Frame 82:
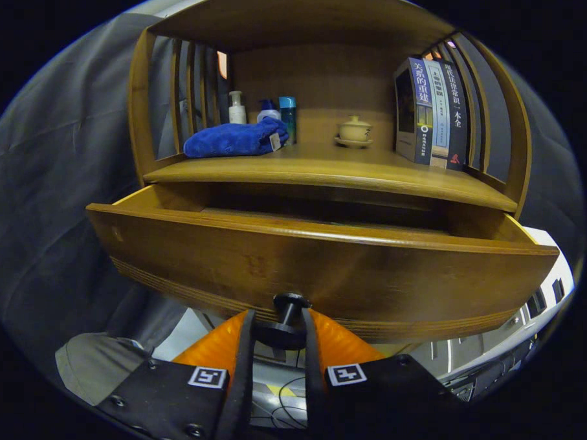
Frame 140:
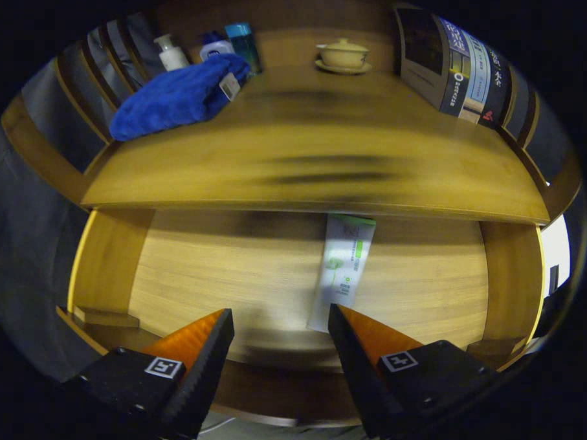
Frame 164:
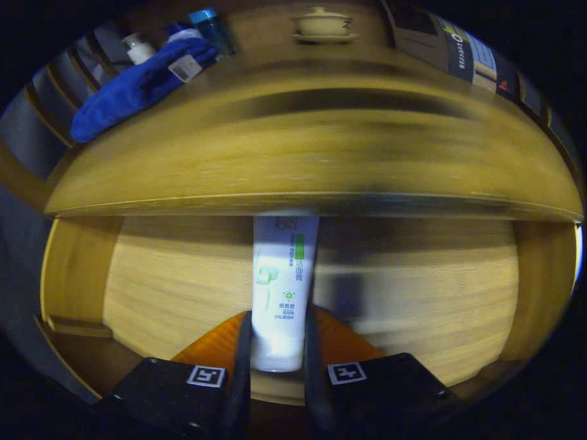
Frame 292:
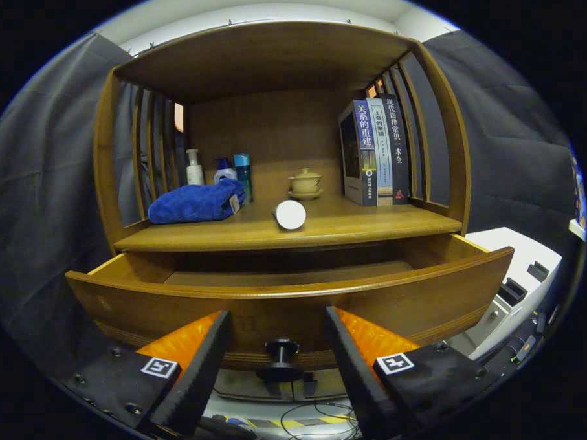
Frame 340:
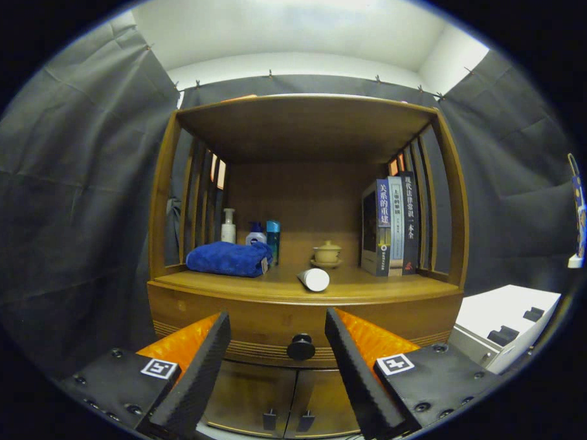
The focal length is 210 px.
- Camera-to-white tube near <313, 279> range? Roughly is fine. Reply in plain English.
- From where the picture was taken, the white tube near <313, 279> is about 309 mm away.
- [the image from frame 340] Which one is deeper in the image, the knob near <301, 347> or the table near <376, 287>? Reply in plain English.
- Ranking the table near <376, 287> and the knob near <301, 347> by depth, the farther comes out as the table.
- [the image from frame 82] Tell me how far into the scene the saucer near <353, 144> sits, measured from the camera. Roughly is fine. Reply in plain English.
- The camera is separated from the saucer near <353, 144> by 423 mm.
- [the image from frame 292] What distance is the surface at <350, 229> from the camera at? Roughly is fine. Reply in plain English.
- The surface at <350, 229> lies at roughly 272 mm from the camera.
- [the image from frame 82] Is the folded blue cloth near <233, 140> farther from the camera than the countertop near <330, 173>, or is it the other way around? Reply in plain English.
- Between the folded blue cloth near <233, 140> and the countertop near <330, 173>, the one lying at greater depth is the folded blue cloth.
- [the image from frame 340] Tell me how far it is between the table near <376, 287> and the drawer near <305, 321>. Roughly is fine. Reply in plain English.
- The real-world distance between the table near <376, 287> and the drawer near <305, 321> is approximately 154 mm.
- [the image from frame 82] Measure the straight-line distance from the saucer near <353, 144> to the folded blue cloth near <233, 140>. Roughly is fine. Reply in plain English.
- The real-world distance between the saucer near <353, 144> and the folded blue cloth near <233, 140> is approximately 252 mm.
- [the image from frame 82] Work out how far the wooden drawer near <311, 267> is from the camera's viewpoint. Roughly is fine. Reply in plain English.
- The wooden drawer near <311, 267> has a depth from the camera of 119 mm.
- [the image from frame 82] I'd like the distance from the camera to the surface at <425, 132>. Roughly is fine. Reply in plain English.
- By my estimate, the surface at <425, 132> is 279 mm from the camera.
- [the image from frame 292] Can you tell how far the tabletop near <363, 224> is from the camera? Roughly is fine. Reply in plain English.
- In camera coordinates, the tabletop near <363, 224> has a depth of 287 mm.
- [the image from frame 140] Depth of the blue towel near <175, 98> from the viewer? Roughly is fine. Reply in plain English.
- The blue towel near <175, 98> has a depth from the camera of 173 mm.
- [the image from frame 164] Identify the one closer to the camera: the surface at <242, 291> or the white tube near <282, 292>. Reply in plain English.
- Comparing the surface at <242, 291> with the white tube near <282, 292>, the nearer to the camera is the white tube near <282, 292>.
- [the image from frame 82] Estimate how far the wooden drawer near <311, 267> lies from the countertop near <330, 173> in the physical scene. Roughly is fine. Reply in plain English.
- A straight line from the countertop near <330, 173> to the wooden drawer near <311, 267> would be 145 mm long.
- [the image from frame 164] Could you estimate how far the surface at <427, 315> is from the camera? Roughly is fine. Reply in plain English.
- By my estimate, the surface at <427, 315> is 146 mm from the camera.
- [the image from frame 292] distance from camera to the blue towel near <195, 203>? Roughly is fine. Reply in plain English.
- The blue towel near <195, 203> lies at roughly 352 mm from the camera.
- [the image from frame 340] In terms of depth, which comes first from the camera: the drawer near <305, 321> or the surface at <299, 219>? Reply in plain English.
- Checking the drawer near <305, 321> against the surface at <299, 219>, the one with less depth is the drawer near <305, 321>.
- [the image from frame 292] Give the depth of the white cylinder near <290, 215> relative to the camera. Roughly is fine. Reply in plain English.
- The distance from the camera to the white cylinder near <290, 215> is 265 mm.
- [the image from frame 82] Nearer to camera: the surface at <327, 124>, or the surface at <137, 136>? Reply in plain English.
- Checking the surface at <327, 124> against the surface at <137, 136>, the one with less depth is the surface at <137, 136>.
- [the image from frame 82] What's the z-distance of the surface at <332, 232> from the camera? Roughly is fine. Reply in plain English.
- The camera sees the surface at <332, 232> at a depth of 107 mm.
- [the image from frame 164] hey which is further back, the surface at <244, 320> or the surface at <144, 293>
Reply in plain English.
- Comparing how far the surface at <244, 320> and the surface at <144, 293> are from the camera, the farther is the surface at <144, 293>.
